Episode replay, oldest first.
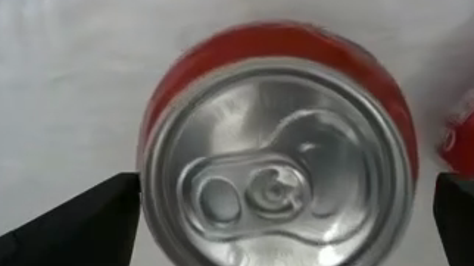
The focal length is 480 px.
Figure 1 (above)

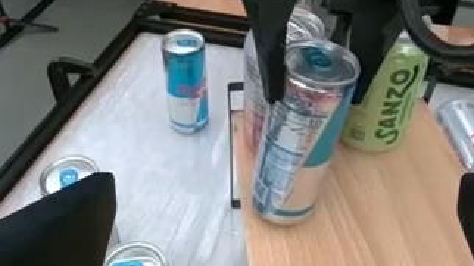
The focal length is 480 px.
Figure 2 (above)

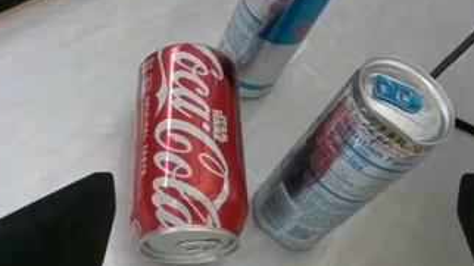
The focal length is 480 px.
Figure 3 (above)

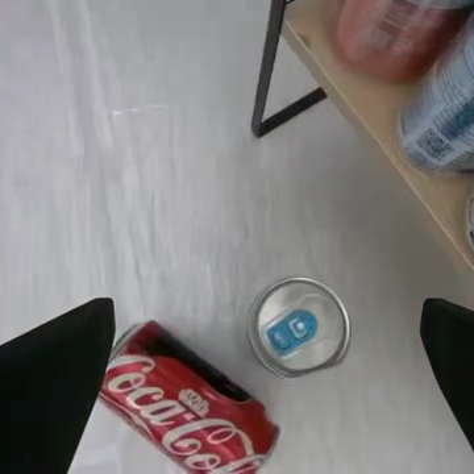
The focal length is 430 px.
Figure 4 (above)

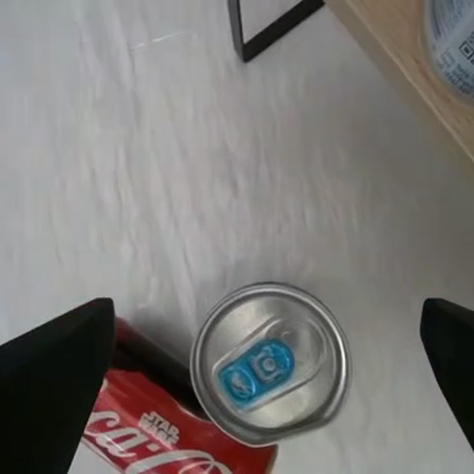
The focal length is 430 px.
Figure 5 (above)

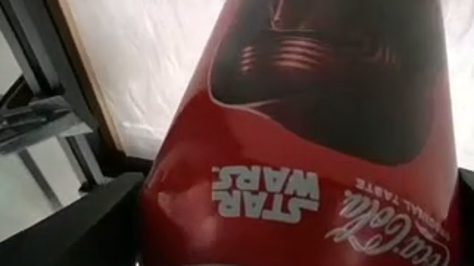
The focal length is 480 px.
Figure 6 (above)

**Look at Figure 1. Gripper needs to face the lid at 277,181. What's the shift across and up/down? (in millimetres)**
left by 2 mm, up by 6 mm

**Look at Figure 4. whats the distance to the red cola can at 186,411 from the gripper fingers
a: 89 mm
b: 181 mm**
b

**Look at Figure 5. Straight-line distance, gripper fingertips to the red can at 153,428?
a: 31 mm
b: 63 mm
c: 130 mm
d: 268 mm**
c

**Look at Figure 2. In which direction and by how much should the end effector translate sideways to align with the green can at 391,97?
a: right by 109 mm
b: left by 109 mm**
a

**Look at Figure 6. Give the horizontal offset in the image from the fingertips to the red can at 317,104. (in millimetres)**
right by 4 mm

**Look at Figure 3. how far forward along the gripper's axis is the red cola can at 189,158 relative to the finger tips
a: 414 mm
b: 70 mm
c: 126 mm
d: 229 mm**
c

